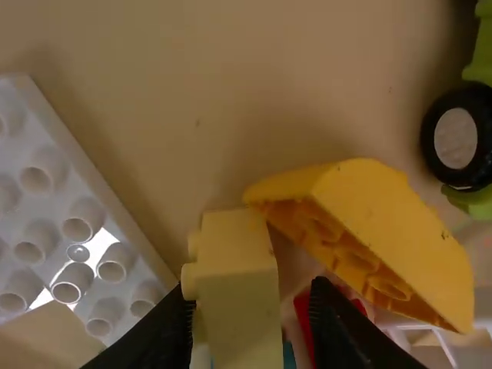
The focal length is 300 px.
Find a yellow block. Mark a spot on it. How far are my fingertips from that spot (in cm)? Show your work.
Where the fingertips would meet: at (254, 296), depth: about 9.5 cm
Yellow block: at (231, 280), depth: about 6.9 cm
Forward = object depth - fingertip depth = 6.9 - 9.5 = -2.6 cm
Right of the fingertips: about -0.5 cm
Down from the fingertips: about -1.3 cm
Straight-line distance = sqrt(forward^2 + right^2 + down^2) = sqrt((-2.6)^2 + (-0.5)^2 + (-1.3)^2) = 2.9 cm
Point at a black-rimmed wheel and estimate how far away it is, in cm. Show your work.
Pixel: (457, 124)
Edges: (456, 91), (456, 187)
Size in the image = 187 - 91 = 96 px
Physical size: about 2.7 cm
Depth = focal length * physical size / size in the image = 300 * 2.7 / 96 = 8.4 cm
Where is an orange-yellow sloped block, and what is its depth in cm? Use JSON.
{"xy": [352, 211], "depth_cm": 6.8}
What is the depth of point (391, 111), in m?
0.09
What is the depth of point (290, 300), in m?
0.12
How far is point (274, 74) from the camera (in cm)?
8.6
